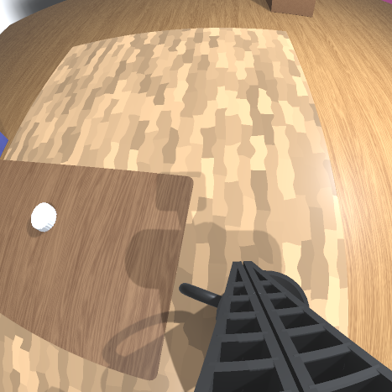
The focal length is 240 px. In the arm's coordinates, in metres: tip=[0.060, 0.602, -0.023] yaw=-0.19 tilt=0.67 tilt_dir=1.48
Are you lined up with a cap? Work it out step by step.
Cap: pixel (44, 216)
Going straight down, the gripper lands at: (234, 283)
Offset right in the image: about -0.250 m
Offset up in the image: about 0.081 m
Image right, in the arm's axes = (cos(yaw), sin(yaw)) = (cos(-0.19), sin(-0.19)) = (0.982, -0.189)
Image up, in the arm's axes = (-sin(yaw), cos(yaw)) = (0.189, 0.982)
Move = offset right * image right + offset up * image up = -0.250 * (0.982, -0.189) + 0.081 * (0.189, 0.982) = (-0.230, 0.127) m
Target = tip + move = (0.060, 0.602) + (-0.230, 0.127) = (-0.170, 0.729) m
Length of the move = sqrt((-0.230)^2 + 0.127^2) = 0.263 m
Lined up (within 0.02 m)? 0.263 >= 0.02, so no
